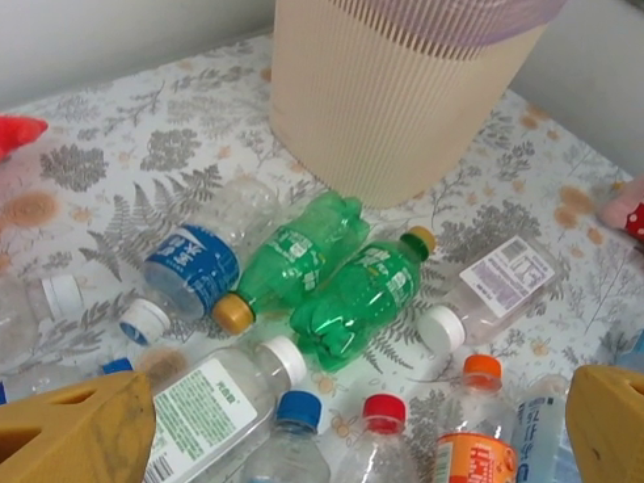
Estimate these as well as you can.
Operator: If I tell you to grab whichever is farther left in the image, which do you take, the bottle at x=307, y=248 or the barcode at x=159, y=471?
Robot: the barcode
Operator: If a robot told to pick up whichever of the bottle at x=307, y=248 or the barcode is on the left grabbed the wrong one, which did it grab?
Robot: the bottle
